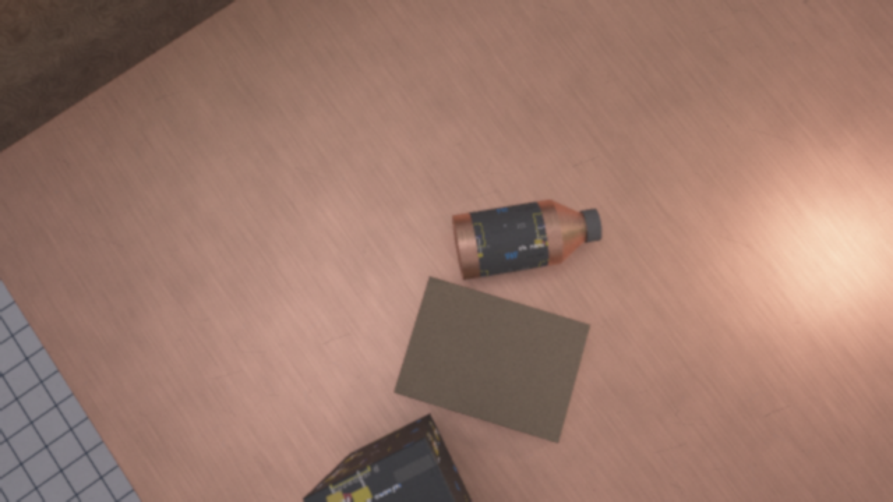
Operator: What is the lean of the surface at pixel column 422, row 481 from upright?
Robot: 90 deg
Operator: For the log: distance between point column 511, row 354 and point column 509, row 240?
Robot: 0.10 metres
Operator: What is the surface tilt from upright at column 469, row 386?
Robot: 90 deg
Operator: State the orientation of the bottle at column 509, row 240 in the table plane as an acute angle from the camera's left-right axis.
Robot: 10 deg
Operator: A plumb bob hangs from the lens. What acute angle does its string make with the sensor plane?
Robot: 81 deg
